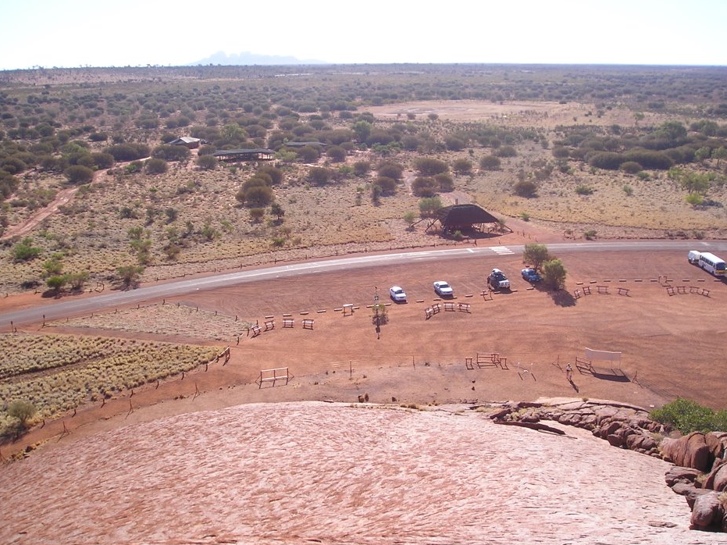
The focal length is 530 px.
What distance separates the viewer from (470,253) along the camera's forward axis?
5564cm

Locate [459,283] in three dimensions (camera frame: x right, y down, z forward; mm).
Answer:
(8712, 963, 47980)

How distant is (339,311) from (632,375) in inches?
853

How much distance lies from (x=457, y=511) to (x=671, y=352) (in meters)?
25.3

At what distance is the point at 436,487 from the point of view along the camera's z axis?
63.2 ft

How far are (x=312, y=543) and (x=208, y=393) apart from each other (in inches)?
699

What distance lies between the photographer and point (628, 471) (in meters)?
19.6

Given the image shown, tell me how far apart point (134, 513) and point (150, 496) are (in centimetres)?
107

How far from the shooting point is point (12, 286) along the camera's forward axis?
4767 cm

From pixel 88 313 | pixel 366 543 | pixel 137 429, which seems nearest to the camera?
pixel 366 543

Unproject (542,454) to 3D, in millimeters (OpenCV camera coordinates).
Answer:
(7288, 7399, 21413)

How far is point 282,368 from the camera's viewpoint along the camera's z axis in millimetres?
33972

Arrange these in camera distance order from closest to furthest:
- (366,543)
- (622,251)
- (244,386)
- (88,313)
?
(366,543)
(244,386)
(88,313)
(622,251)

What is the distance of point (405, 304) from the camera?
4415 centimetres

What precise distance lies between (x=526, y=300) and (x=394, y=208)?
33.3 m

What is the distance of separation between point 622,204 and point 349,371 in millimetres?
56976

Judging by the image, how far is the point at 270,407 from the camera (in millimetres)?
28295

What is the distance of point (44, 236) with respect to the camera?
59.0m

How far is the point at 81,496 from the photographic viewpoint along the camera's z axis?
2091cm

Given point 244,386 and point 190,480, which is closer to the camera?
point 190,480

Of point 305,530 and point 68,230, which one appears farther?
point 68,230

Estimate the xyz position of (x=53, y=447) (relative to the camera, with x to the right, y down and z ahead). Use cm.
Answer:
(-1510, 851, 2620)
